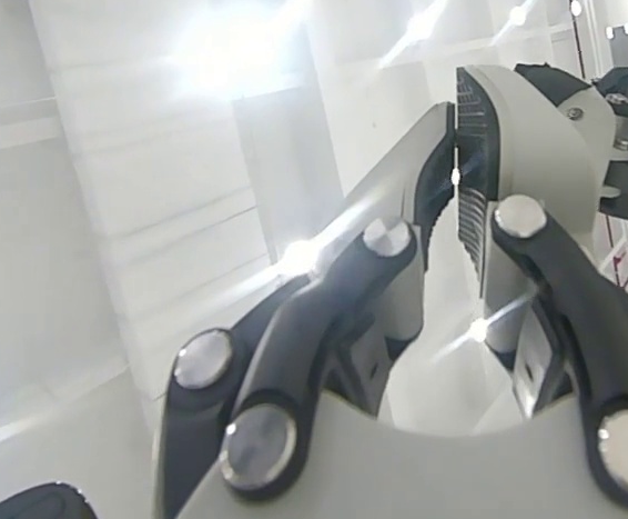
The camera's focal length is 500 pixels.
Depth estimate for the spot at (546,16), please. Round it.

Around 255 inches.

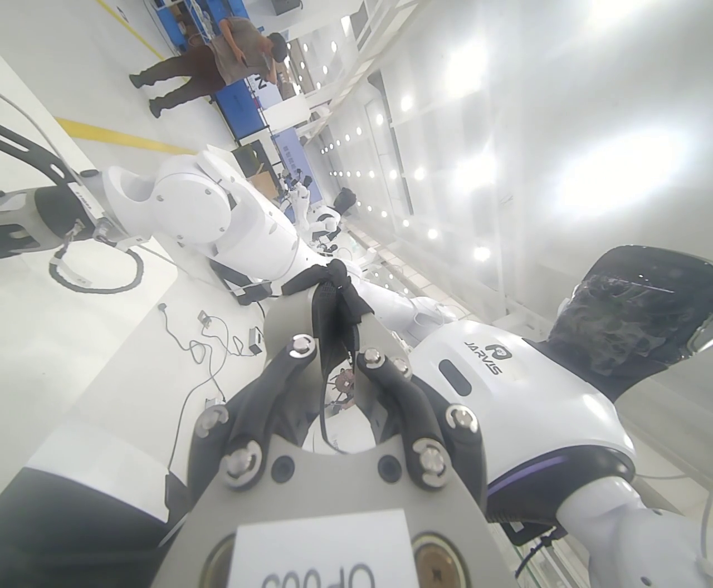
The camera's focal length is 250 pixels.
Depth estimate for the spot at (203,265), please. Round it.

Around 85 inches.

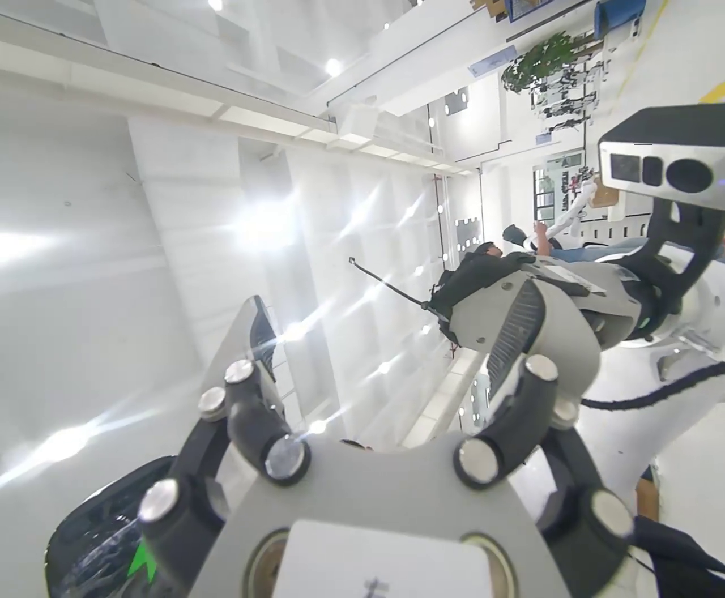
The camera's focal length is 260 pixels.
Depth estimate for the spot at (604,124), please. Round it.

Around 189 inches.

